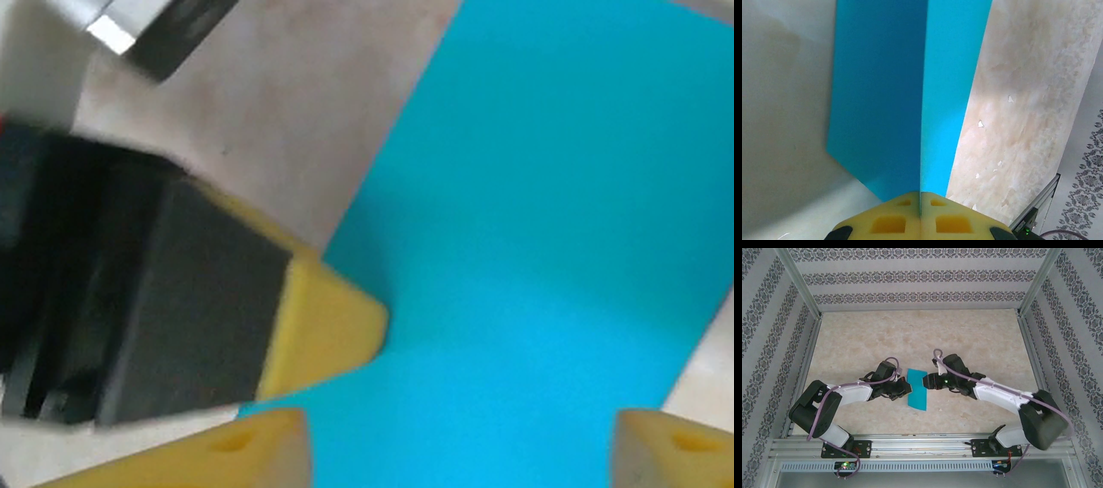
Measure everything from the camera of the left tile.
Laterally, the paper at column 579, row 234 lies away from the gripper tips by 32 mm to the right.
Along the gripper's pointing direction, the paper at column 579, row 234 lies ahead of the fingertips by 88 mm.
